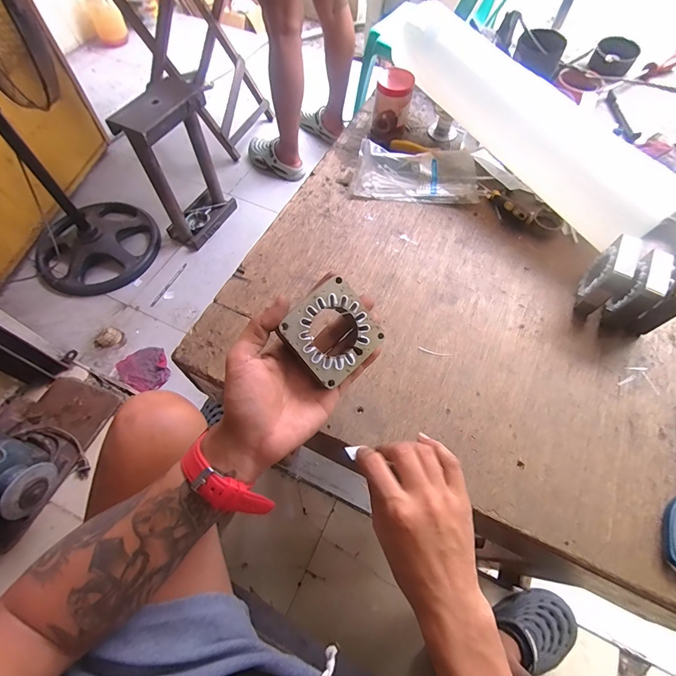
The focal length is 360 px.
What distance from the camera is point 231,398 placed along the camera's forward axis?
0.28 meters

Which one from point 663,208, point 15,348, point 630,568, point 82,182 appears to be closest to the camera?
point 630,568

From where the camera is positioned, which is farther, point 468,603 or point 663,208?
point 663,208

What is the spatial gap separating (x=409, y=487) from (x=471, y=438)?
5.02 inches

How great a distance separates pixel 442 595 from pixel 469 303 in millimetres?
325

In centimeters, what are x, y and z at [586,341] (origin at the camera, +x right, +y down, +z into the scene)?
(30.8, 0.5, 44.8)

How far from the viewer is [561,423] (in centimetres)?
39.6

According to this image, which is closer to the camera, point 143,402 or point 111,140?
point 143,402

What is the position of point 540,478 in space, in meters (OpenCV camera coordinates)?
(0.208, 0.145, 0.369)

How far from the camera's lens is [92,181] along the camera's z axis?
1.57 m

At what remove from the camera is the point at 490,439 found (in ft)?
1.27

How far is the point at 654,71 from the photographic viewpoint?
2.406ft

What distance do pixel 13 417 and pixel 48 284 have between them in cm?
64.0

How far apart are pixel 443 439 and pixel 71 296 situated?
4.763 ft

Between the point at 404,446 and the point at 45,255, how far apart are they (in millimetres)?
1612

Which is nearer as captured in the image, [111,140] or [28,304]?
[28,304]

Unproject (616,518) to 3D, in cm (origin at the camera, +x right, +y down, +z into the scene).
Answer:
(27.4, 17.9, 35.4)

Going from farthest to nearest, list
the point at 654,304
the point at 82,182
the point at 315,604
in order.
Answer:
1. the point at 82,182
2. the point at 315,604
3. the point at 654,304

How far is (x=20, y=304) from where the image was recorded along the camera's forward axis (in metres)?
1.30

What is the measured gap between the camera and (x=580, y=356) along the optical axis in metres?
0.44

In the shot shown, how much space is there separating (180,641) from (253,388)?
0.29 meters

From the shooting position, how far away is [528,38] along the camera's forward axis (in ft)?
2.18

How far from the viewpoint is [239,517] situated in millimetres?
795
